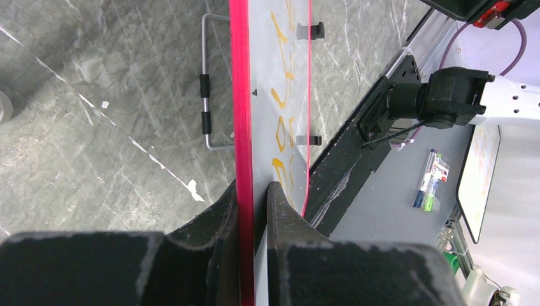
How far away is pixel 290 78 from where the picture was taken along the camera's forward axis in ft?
0.65

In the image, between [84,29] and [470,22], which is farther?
[84,29]

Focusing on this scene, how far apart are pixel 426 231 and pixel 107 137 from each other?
737 mm

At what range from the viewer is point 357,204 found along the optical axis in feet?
1.68

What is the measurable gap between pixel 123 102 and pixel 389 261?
29.8 centimetres

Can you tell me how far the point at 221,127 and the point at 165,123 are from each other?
66 mm

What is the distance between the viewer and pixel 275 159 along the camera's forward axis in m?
0.15

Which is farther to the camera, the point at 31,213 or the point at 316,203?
the point at 316,203

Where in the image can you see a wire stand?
(204, 83)

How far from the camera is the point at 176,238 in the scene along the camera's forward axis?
0.07 meters

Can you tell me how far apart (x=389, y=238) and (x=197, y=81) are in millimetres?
518

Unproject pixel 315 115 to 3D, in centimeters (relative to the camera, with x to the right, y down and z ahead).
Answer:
(7.1, -6.0, 42.4)

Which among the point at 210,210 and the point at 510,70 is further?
the point at 510,70

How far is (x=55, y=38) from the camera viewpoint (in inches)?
9.33

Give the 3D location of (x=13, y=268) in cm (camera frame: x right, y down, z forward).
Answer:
(-3.0, 1.3, 3.2)

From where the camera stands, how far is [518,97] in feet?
1.21

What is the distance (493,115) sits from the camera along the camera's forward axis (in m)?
0.38

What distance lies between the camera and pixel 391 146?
55.1 cm
